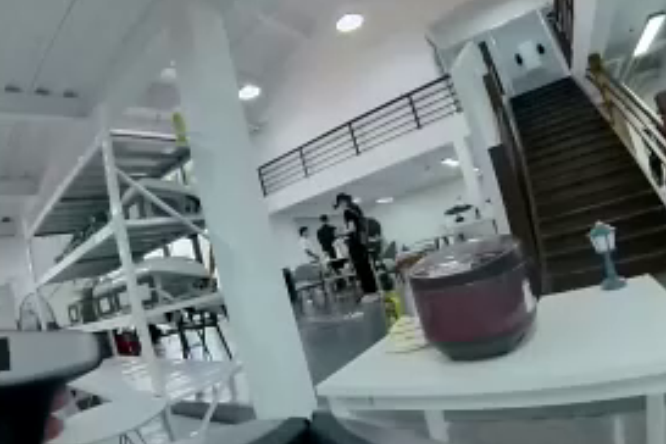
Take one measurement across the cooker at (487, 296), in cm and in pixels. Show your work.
Physical span ≈ 22.8 cm
Opposite edges: (418, 314), (525, 287)
Span in the image = √((525 − 418)² + (314 − 287)²) = 110 px
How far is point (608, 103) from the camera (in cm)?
362.8
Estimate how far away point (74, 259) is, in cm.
193.1
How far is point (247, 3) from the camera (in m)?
6.591
